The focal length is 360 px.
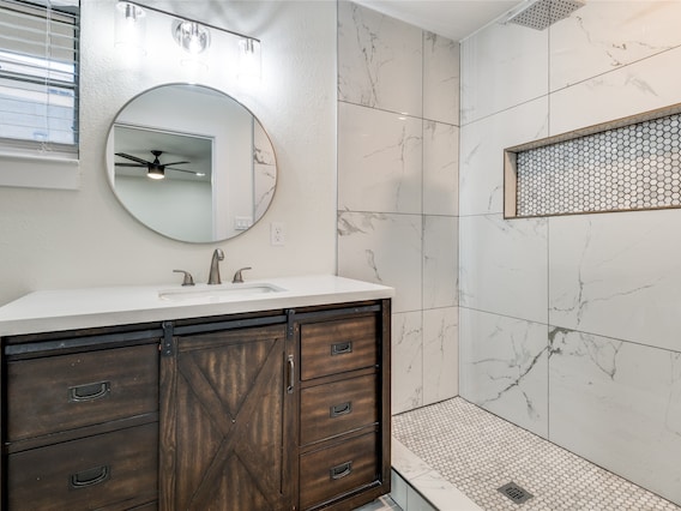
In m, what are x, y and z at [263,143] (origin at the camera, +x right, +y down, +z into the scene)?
(-0.40, -0.58, 1.87)

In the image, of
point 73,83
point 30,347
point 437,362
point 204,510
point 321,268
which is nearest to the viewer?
point 30,347

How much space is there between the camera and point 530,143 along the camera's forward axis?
2077mm

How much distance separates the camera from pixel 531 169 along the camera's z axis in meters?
2.17

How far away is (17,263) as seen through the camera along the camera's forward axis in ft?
4.67

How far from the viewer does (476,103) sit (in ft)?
7.92

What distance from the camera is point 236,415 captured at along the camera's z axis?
1277 millimetres

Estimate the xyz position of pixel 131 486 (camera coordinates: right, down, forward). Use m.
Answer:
(-0.66, 0.72, 1.13)

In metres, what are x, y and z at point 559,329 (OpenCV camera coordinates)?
(1.20, 0.40, 1.95)

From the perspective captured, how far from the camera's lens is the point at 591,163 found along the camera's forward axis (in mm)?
1854

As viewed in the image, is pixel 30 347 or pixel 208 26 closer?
pixel 30 347

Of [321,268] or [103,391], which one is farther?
[321,268]

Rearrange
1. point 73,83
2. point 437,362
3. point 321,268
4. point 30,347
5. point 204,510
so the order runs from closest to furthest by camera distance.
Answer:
point 30,347 → point 204,510 → point 73,83 → point 321,268 → point 437,362

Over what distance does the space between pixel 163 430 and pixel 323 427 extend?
60cm

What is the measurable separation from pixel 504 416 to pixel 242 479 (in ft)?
5.52

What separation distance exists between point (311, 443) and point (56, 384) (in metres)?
0.89

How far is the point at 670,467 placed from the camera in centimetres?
151

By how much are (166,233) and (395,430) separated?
1.65 metres

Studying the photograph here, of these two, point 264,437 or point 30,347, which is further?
point 264,437

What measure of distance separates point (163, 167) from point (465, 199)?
1897 mm

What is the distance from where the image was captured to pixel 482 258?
7.86 ft

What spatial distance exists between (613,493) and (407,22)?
108 inches

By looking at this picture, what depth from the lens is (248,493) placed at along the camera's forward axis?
4.30ft
